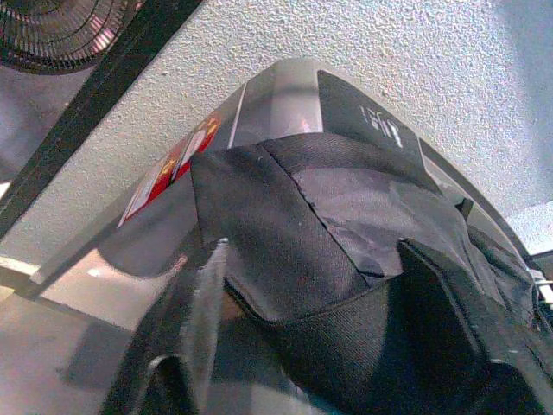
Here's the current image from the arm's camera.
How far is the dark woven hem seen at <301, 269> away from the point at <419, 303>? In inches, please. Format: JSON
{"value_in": 1.4}

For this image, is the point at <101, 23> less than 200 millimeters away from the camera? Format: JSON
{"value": false}

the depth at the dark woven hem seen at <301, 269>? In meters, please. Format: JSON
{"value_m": 0.114}

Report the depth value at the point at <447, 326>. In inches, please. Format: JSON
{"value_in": 3.1}

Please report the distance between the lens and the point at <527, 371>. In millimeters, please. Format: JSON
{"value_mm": 64}

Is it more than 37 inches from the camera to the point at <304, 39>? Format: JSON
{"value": false}

